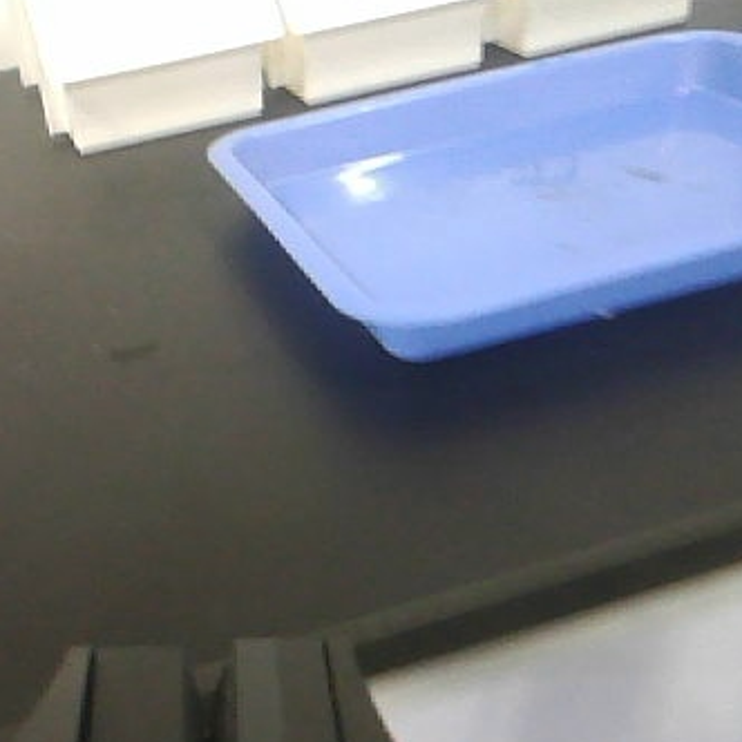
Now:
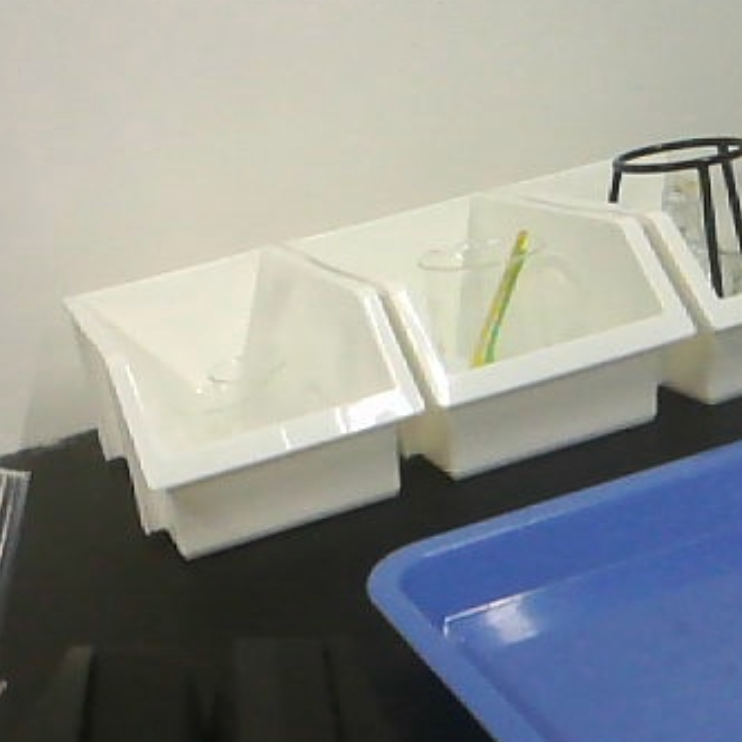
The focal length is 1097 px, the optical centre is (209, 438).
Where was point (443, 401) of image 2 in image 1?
[300, 31]
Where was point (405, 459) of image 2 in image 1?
[270, 87]
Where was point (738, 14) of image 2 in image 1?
out of view
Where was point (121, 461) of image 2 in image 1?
[35, 87]
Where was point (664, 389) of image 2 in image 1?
[492, 45]
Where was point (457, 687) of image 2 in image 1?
[253, 201]
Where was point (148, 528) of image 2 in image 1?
[52, 131]
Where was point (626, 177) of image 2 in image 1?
out of view
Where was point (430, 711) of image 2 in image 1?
[242, 235]
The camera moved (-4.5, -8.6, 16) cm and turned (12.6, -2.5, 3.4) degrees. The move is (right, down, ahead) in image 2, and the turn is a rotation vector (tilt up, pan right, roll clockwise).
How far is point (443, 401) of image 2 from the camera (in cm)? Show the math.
Same point in image 1: (300, 31)
Lens distortion: small
Without the rotation = (300, 31) rotated by (-12.6, 2.5, -3.4) degrees = (326, 282)
Shift in y = 282 − 401 = -119 px
Pixels from centre = 282 − 438 = -156 px
Depth = (focal length × move down − pixels from centre × move ahead) / shift = (1097 × (-8.6) − (-156) × 16) / (-119) = (-9434.2 − (-2496)) / (-119) = -6938.2 / (-119) = 58.3 cm
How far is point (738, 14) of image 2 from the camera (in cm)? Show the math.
Same point in image 1: out of view, so can't triangulate
Depth by eye ≈ 87.1 cm
